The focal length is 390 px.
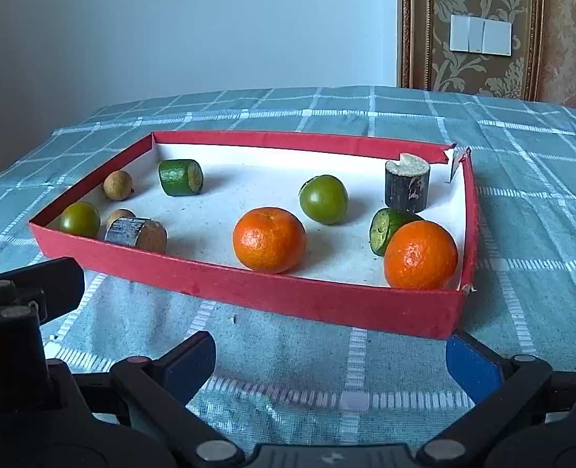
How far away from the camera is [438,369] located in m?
0.170

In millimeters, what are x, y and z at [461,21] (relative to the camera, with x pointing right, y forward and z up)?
(389, 740, 500)

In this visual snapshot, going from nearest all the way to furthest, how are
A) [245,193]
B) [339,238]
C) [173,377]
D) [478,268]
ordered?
[173,377] → [478,268] → [339,238] → [245,193]

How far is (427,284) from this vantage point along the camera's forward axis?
0.623 ft

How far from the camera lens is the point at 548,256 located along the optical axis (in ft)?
0.753

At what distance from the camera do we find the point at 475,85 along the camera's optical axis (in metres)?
0.830

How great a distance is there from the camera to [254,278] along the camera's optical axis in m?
0.194

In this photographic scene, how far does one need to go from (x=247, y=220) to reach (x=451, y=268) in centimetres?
12.2

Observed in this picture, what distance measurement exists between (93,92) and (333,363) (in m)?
0.951

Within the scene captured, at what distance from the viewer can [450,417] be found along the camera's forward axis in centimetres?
14.5

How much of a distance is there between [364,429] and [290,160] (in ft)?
0.867

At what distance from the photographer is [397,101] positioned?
1.830ft

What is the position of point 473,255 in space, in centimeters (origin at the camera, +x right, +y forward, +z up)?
(9.8, 18.9, -1.1)

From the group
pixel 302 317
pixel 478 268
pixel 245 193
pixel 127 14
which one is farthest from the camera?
pixel 127 14

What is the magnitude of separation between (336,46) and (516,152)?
597 millimetres

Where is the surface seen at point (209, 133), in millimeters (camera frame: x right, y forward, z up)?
(-81, 384, 102)

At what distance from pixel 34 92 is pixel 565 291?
1.145 meters

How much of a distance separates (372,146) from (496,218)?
125 mm

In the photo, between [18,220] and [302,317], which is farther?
[18,220]

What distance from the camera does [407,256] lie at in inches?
7.65

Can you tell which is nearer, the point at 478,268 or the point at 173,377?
the point at 173,377

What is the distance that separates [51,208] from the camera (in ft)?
0.943
